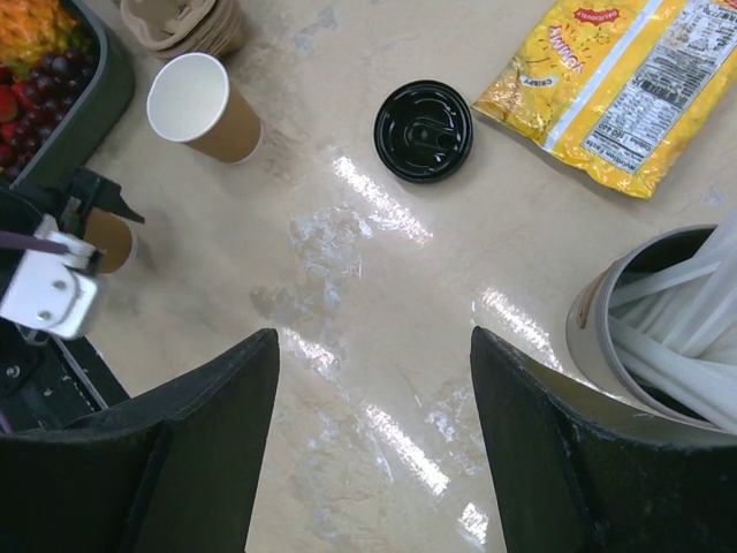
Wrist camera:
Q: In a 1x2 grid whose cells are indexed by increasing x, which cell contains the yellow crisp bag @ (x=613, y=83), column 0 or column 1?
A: column 1
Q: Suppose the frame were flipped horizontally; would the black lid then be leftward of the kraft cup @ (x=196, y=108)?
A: yes
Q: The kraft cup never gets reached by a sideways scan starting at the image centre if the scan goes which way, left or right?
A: right
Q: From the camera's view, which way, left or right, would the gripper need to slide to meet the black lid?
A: right
